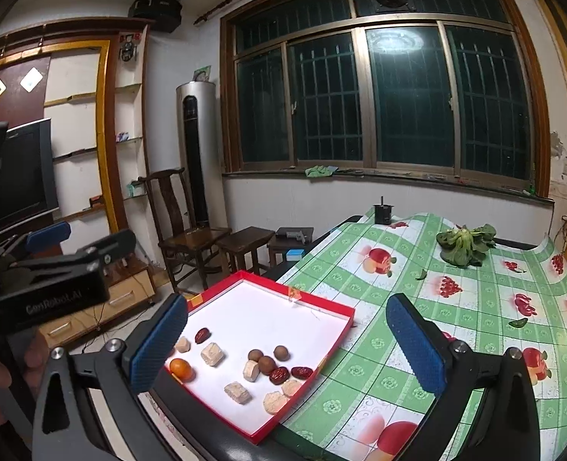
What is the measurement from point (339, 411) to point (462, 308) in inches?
12.41

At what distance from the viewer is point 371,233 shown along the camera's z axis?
59.6 centimetres

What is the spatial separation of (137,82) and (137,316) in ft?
6.15

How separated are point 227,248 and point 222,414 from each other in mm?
1274

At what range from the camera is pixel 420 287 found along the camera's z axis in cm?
43.5

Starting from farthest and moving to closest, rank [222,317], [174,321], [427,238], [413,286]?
[427,238] > [413,286] > [222,317] > [174,321]

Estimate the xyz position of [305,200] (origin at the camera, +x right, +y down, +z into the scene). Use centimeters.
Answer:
(16.3, -22.3, 175.0)

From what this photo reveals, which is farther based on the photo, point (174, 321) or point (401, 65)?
point (401, 65)

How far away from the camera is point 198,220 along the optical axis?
6.262ft

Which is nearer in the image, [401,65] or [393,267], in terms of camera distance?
[393,267]

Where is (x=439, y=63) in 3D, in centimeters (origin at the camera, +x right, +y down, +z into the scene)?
(104.5, -112.6, 100.8)

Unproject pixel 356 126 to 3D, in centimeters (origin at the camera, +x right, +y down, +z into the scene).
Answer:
(53.7, -77.0, 155.7)

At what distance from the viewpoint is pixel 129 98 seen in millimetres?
1446

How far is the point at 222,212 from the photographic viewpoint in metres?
2.02

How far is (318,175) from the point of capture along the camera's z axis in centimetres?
157.8

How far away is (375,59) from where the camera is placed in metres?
1.24

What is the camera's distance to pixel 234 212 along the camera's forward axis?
222.7 cm

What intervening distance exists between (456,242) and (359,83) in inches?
52.47

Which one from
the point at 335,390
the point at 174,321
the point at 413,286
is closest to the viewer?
the point at 174,321

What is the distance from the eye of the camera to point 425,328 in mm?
75

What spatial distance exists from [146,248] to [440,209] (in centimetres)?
230.0

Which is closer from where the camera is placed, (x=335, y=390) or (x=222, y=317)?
(x=335, y=390)

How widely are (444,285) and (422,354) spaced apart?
0.47 meters
